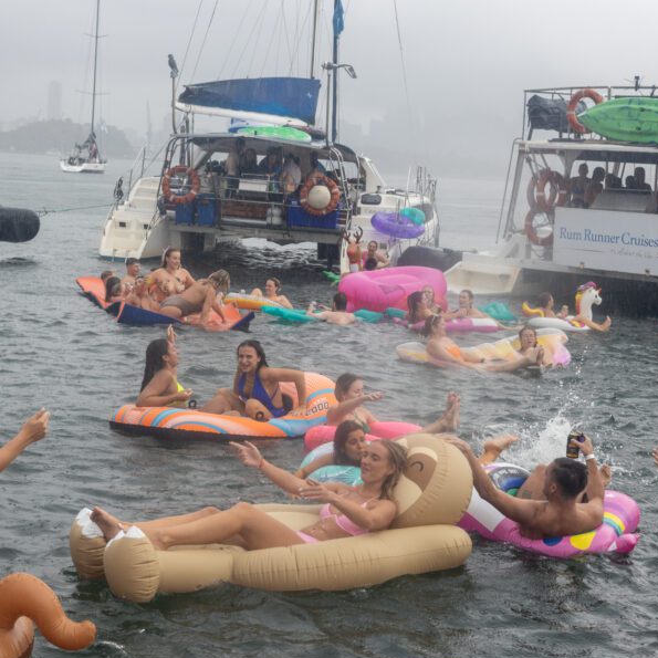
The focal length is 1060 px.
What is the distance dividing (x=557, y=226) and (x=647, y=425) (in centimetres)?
1013

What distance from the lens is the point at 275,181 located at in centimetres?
2521

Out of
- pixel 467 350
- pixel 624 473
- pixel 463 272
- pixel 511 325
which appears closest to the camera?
pixel 624 473

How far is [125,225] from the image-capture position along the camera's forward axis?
26.2 metres

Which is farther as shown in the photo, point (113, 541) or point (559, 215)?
point (559, 215)

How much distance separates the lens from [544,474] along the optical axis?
8.04 metres

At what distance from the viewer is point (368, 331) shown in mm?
17832

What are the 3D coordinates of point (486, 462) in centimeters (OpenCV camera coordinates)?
(131, 112, 889)

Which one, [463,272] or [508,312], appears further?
[463,272]

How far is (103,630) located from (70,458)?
145 inches

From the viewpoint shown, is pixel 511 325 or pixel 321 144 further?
pixel 321 144

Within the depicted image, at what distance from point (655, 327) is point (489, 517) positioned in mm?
12997

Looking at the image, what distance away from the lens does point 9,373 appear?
1339 centimetres

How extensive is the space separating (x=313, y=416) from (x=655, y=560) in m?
3.80

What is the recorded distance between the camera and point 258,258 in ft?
97.9

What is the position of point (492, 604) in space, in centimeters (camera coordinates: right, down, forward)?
(110, 186, 718)

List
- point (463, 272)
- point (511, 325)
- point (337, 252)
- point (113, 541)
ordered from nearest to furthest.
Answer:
point (113, 541) → point (511, 325) → point (463, 272) → point (337, 252)

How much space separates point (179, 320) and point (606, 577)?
10.4 meters

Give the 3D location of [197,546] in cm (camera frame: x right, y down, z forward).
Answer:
(-86, 143, 698)

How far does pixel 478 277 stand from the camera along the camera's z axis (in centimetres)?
2337

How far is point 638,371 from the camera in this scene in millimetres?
15744

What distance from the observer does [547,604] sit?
23.8 feet

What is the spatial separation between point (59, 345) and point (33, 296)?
16.7ft
